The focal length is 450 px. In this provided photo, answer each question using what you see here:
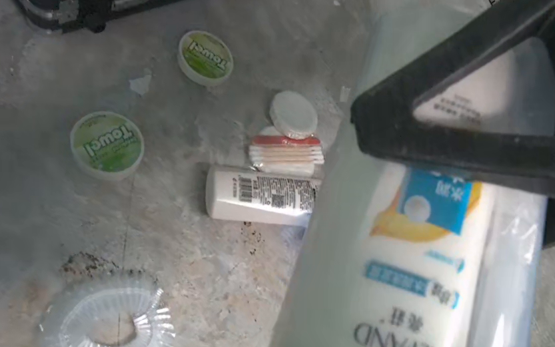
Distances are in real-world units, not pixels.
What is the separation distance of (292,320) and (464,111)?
68mm

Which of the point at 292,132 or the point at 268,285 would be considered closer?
the point at 268,285

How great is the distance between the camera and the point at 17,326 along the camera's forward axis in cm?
29.2

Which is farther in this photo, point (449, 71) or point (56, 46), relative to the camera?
point (56, 46)

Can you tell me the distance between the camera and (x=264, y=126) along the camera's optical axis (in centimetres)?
41.0

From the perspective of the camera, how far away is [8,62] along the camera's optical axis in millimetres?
349

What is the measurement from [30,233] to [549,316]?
1.679ft

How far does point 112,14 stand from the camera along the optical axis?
0.378 metres

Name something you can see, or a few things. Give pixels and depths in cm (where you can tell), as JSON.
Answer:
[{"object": "crinkled clear plastic ring", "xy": [109, 334]}, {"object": "gold-capped white bottle", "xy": [389, 295], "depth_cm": 10.5}]

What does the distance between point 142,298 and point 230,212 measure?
0.264 feet

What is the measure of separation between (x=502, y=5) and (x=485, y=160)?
39 millimetres

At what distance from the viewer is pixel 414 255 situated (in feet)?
0.347

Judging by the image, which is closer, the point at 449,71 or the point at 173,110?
the point at 449,71

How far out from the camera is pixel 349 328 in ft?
0.351

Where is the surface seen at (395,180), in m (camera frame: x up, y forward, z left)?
(-0.002, 0.112, -0.031)

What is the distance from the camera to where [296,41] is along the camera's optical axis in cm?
46.3

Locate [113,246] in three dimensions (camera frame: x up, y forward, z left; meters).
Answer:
(-0.048, 0.327, 0.106)

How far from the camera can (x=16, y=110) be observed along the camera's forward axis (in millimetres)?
338
